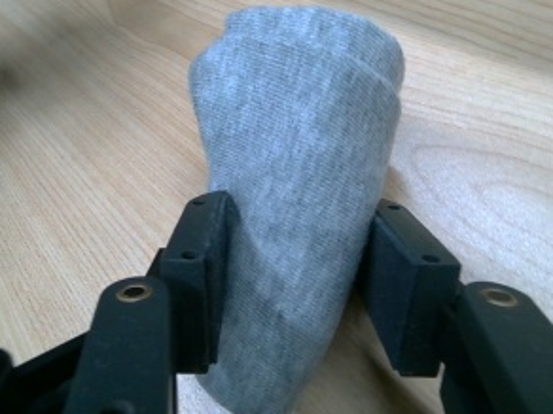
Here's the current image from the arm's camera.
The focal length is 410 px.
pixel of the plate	Can't see any plate
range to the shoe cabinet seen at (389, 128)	Can't see any shoe cabinet
the spot at (55, 129) or the sock seen at (303, 101) in front	The sock seen at (303, 101)
